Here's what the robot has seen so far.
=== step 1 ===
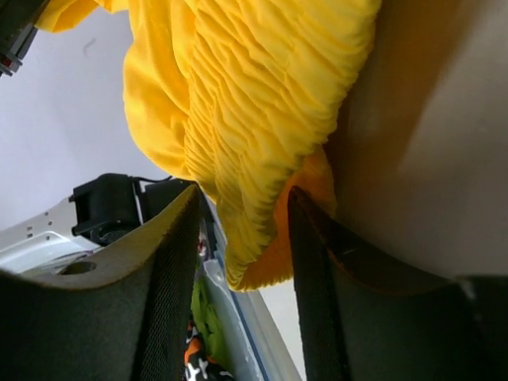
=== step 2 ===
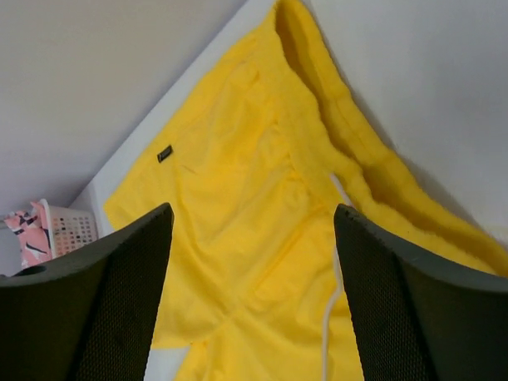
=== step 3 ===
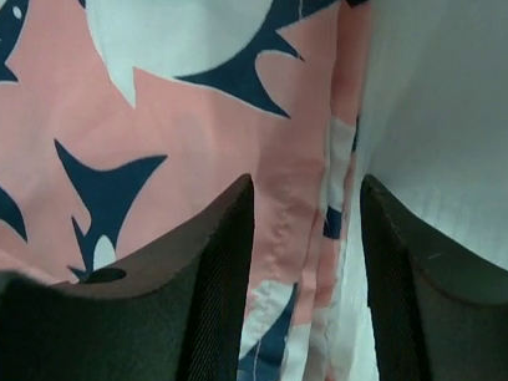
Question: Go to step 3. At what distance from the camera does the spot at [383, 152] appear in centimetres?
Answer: 14.3 centimeters.

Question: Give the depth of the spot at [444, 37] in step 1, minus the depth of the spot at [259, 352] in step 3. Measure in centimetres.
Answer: -8.5 centimeters.

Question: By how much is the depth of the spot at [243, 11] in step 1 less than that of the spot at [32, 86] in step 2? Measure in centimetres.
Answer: 25.1 centimeters.

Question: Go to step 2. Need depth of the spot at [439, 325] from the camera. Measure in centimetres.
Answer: 6.7 centimeters.

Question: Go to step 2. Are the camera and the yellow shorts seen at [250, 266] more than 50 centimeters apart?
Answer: No.

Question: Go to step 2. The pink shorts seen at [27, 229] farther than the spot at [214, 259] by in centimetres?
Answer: 25.0 centimeters.

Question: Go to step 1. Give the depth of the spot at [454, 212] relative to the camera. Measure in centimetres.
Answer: 10.0 centimeters.

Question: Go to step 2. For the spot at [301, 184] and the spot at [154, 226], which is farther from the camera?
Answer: The spot at [301, 184].

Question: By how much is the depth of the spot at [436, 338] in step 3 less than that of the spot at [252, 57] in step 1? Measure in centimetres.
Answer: 4.7 centimeters.

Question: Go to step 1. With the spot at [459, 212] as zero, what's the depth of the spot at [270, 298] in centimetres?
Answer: 19.8 centimeters.

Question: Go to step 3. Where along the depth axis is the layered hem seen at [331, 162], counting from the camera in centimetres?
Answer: 14.0 centimeters.

